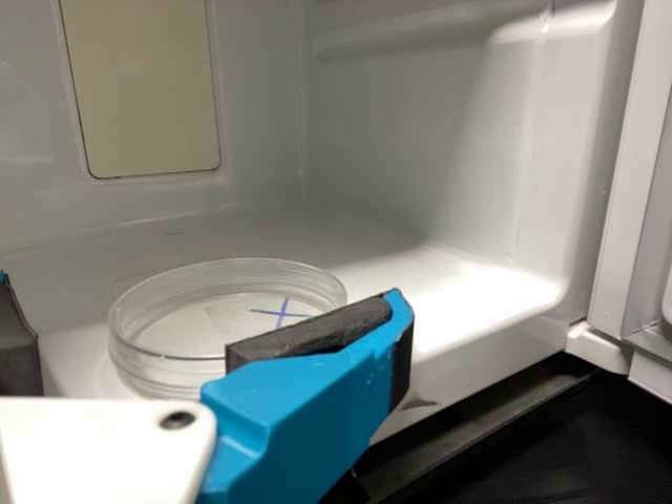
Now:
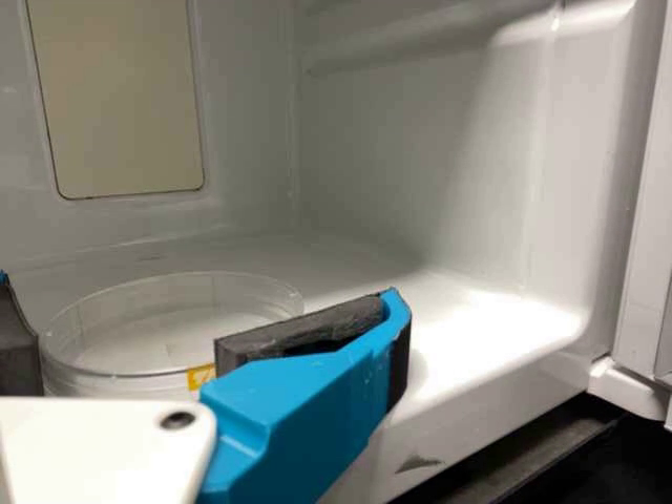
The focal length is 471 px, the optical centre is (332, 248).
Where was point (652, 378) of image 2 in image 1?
[620, 338]
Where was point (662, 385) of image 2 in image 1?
[627, 345]
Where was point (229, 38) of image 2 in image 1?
[244, 25]
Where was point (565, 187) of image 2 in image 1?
[550, 173]
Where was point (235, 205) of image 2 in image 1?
[249, 183]
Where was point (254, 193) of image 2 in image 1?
[267, 172]
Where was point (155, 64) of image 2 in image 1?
[176, 51]
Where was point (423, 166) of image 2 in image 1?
[426, 150]
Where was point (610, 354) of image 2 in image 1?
[586, 318]
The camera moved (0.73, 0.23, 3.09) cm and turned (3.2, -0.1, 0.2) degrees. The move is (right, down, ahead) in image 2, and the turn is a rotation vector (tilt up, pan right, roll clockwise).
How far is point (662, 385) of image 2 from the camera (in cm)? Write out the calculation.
In image 1: (627, 345)
Lens distortion: small
Corrected for the turn = (627, 345) rotated by (-3.2, 0.1, -0.2) degrees = (632, 372)
Disparity in x = 632 − 662 = -30 px
Pixels from centre = 632 − 332 = 300 px
Depth = (focal length × move right − pixels from centre × move ahead) ÷ disparity = (471 × 0.73 − 300 × 3.09) ÷ (-30) = (343.83 − 927) ÷ (-30) = -583.17 ÷ (-30) = 19.4 cm
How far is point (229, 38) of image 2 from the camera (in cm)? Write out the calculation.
In image 1: (244, 25)
Lens distortion: small
Corrected for the turn = (244, 25) rotated by (-3.2, 0.1, -0.2) degrees = (246, 57)
Disparity in y = 57 − 38 = 19 px
Pixels from centre = 57 − 248 = -191 px
Depth = (focal length × move down − pixels from centre × move ahead) ÷ disparity = (471 × 0.23 − (-191) × 3.09) ÷ 19 = (108.33 − (-590.19)) ÷ 19 = 698.52 ÷ 19 = 36.8 cm
